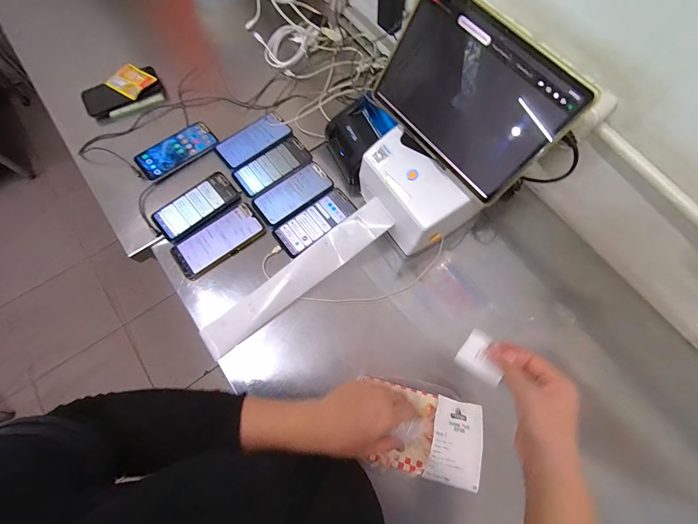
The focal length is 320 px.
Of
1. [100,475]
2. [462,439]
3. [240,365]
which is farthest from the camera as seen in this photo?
[240,365]

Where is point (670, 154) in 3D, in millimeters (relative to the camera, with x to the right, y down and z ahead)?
(451, -151, 445)

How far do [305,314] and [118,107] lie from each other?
61.6 cm

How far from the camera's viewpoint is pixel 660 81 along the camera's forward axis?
16.77 inches

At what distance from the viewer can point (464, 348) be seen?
0.384m

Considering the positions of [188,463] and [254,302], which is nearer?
[188,463]

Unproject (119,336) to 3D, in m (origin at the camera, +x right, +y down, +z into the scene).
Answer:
(-1.033, 0.334, 1.424)

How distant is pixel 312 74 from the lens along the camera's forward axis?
0.775 meters

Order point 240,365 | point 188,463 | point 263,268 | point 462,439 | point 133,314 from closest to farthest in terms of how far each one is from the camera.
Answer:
point 188,463
point 462,439
point 240,365
point 263,268
point 133,314

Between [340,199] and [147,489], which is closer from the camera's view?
[147,489]

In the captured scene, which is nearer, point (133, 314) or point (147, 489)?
point (147, 489)

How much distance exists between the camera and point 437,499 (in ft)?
2.124

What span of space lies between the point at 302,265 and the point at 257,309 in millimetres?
113

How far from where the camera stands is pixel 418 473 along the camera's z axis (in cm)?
44.8

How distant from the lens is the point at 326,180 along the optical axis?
2.172ft

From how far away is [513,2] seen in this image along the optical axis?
52.0 cm

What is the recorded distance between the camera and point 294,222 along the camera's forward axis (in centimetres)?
62.6

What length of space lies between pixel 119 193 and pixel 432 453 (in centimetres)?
85.3

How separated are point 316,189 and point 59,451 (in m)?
0.522

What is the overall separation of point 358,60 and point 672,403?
3.247ft

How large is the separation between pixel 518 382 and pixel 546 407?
32 mm

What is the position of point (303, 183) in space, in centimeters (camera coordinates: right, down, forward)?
(-9.3, -16.1, 65.2)

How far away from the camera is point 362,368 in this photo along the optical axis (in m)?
0.560
